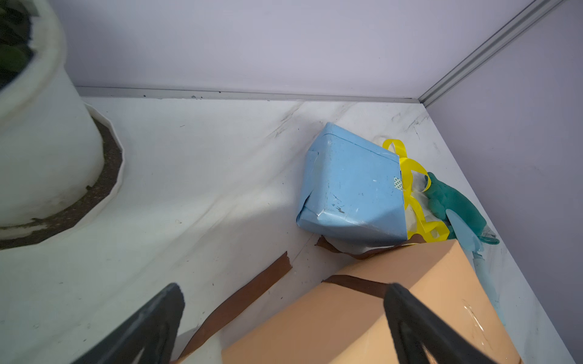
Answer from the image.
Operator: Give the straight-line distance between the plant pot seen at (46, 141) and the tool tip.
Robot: Roughly 196 millimetres.
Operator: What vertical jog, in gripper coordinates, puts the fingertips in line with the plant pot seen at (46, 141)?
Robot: Up 45 millimetres.
